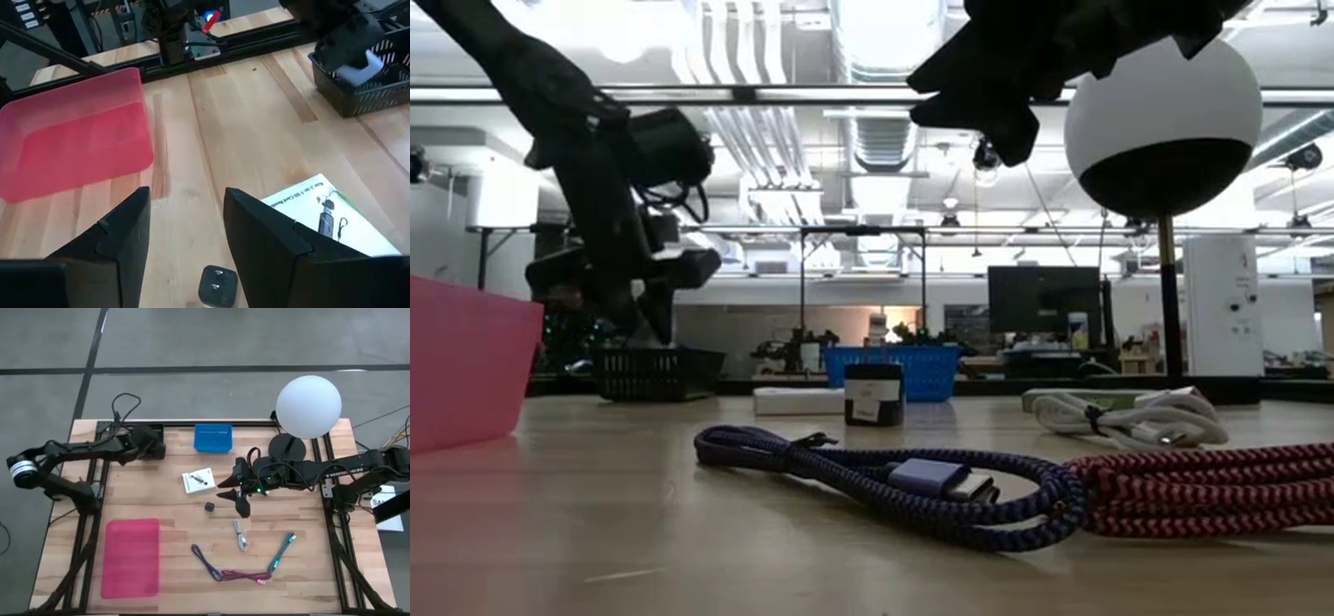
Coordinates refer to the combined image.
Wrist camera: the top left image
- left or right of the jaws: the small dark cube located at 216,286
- Right
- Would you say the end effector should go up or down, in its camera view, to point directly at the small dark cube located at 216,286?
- Down
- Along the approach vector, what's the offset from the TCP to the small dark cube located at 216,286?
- 0.092m
